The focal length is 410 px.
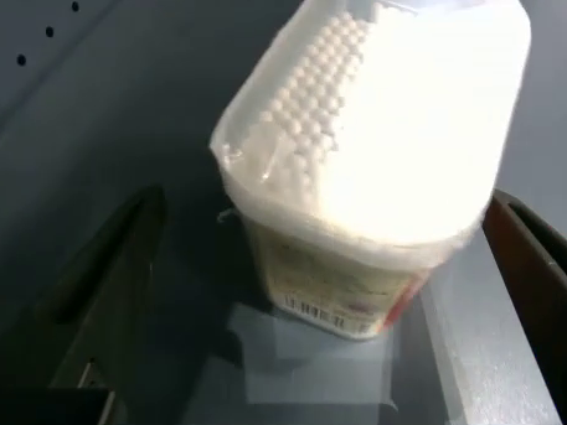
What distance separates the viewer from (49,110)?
211mm

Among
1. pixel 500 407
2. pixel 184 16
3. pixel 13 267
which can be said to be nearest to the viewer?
pixel 500 407

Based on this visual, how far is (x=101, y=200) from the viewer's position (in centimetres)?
18.6

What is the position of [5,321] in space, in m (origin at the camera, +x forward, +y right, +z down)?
(0.161, -0.109, 0.043)

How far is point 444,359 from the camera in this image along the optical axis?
0.14m

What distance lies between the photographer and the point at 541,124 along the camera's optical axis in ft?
0.59

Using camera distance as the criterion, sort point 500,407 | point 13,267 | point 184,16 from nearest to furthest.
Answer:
point 500,407
point 13,267
point 184,16

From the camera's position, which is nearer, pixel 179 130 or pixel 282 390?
pixel 282 390

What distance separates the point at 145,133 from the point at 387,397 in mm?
160

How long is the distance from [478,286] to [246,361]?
0.295 feet

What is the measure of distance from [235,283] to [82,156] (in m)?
0.10

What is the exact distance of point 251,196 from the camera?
87 millimetres

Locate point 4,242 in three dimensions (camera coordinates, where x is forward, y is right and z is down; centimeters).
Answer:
(17.9, -12.2, 1.3)

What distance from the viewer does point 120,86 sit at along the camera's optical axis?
0.723ft

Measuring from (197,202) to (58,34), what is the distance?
0.13 meters

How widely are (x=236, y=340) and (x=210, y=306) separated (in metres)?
0.02

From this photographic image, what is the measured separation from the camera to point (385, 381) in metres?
0.14

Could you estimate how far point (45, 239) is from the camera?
0.585 ft

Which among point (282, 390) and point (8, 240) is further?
point (8, 240)

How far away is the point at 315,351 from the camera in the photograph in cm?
14.1

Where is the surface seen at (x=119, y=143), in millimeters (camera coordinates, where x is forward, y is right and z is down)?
(201, -80, -34)

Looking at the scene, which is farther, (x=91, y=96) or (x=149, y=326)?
(x=91, y=96)

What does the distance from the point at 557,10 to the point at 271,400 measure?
9.54 inches
